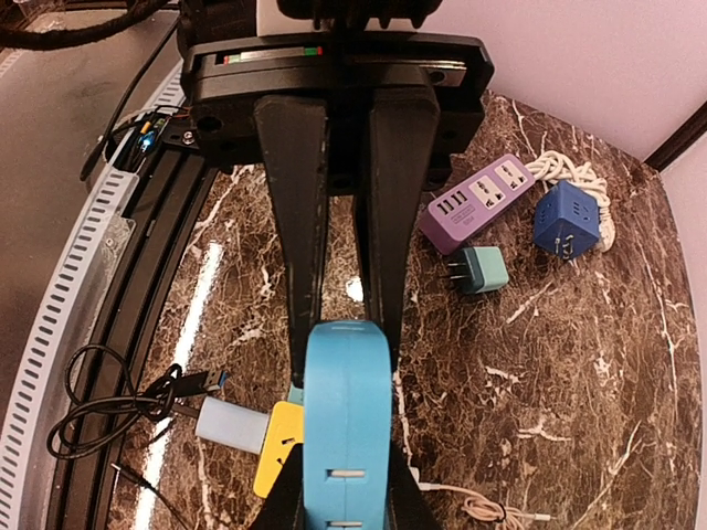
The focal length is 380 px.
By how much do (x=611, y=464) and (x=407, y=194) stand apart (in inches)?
16.53

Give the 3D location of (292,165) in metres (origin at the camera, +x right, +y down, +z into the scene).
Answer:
(-0.013, -0.026, 0.094)

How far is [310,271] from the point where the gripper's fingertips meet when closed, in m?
0.051

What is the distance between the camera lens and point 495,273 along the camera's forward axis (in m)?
0.343

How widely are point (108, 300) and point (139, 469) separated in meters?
0.151

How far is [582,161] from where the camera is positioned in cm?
48.5

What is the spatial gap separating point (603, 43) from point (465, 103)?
54.4 centimetres

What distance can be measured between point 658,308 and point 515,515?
35.4cm

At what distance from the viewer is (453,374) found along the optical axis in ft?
1.061

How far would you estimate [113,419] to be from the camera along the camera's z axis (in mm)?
259

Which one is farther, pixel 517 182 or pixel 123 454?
pixel 517 182

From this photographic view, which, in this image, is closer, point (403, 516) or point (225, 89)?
point (403, 516)

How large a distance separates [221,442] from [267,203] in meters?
0.232

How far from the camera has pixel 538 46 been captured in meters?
0.460

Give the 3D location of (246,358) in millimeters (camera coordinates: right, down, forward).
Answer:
(-80, 76, 301)

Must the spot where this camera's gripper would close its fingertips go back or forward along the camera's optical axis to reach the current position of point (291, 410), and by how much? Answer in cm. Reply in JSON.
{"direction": "forward", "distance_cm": 11.4}

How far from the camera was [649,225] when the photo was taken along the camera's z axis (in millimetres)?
463

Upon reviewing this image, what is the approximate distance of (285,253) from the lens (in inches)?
3.72

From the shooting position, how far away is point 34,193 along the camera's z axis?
12.68 inches

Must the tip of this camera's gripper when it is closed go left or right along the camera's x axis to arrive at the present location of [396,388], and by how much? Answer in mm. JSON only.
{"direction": "right", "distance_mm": 45}

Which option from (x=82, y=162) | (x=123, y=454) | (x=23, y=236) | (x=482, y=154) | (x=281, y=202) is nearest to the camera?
(x=281, y=202)

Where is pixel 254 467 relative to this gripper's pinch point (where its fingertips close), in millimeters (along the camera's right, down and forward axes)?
(-71, 108, 173)

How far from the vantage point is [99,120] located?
14.68 inches

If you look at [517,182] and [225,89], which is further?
[517,182]

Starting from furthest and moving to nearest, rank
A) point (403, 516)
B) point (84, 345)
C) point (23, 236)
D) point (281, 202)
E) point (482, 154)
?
point (482, 154), point (23, 236), point (84, 345), point (281, 202), point (403, 516)

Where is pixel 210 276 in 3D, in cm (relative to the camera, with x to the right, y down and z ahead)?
(-11.8, 0.9, 32.5)

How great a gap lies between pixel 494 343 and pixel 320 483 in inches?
12.52
